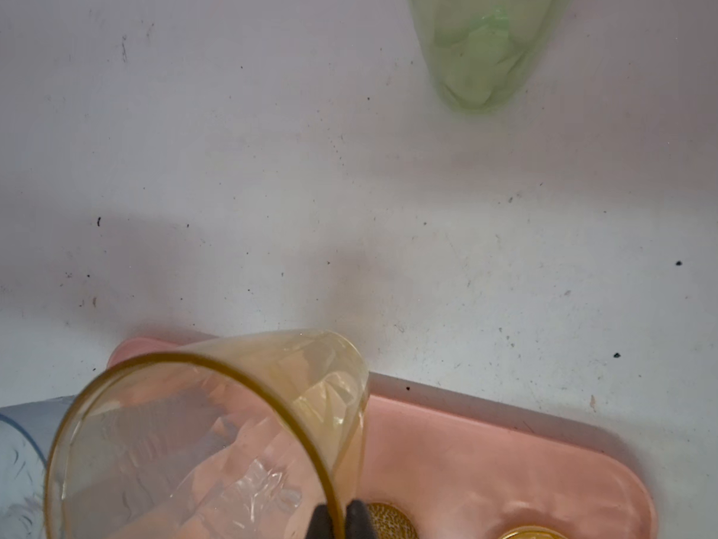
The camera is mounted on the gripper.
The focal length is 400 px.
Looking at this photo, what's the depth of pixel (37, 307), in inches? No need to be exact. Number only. 13
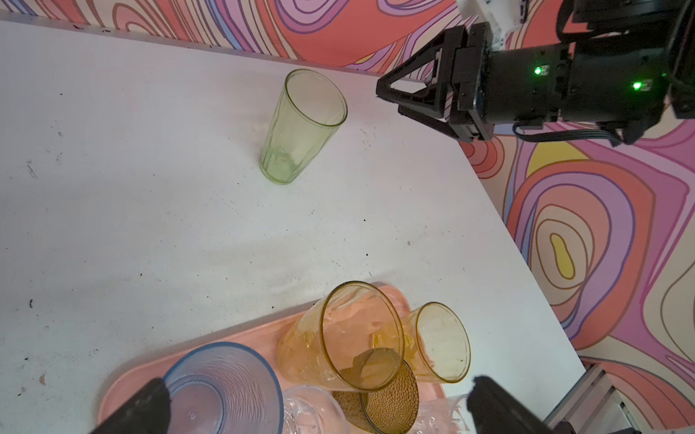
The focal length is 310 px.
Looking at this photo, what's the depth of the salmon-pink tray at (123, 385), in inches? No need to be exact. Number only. 10
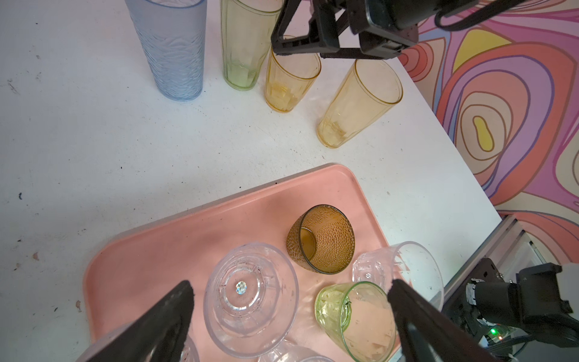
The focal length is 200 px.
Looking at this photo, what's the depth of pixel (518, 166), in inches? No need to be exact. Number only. 20
